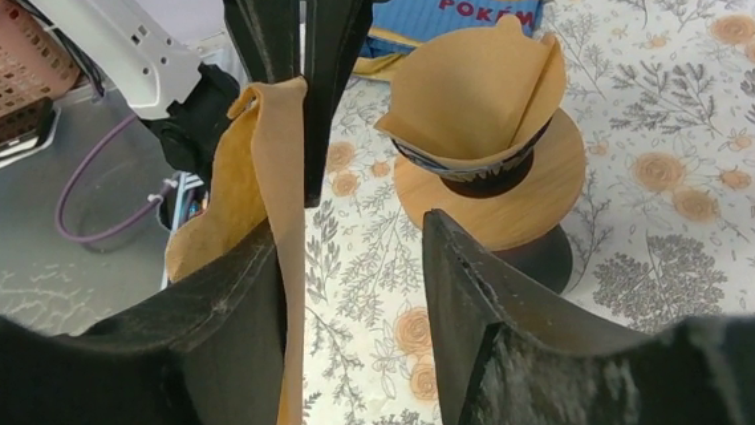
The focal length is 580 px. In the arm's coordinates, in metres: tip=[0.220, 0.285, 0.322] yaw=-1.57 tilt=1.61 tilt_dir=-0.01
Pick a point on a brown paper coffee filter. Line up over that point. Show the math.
Brown paper coffee filter: at (256, 162)
Going straight down, the gripper lands: below the image
Gap right in the image ≈ -0.014 m
Gap up in the image ≈ -0.003 m
Image right, in the arm's axes = (cos(yaw), sin(yaw)) = (cos(-1.57), sin(-1.57)) = (0.001, -1.000)
Image up, in the arm's axes = (-sin(yaw), cos(yaw)) = (1.000, 0.001)
Move = gap right × image right + gap up × image up = -0.014 × (0.001, -1.000) + (-0.003) × (1.000, 0.001) = (-0.003, 0.014) m
Target = tip + move = (0.220, 0.285) + (-0.003, 0.014) = (0.217, 0.299) m
Distance to move = √((-0.003)² + 0.014²) = 0.014 m
Lined up already (within 0.02 m)? 0.014 < 0.02, so yes
